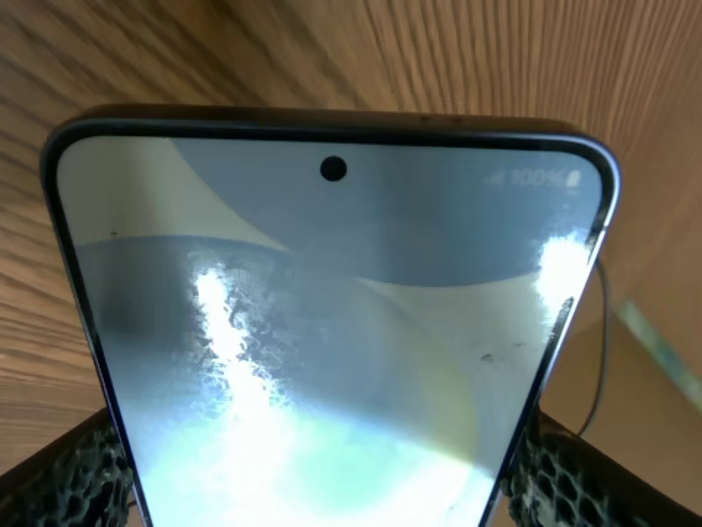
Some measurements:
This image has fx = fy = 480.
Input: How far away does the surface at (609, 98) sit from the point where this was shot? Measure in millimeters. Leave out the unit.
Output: 221
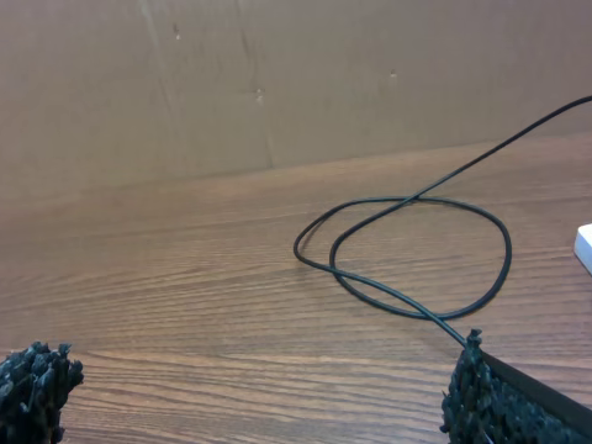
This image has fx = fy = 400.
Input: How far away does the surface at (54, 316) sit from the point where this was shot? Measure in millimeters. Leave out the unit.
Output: 417
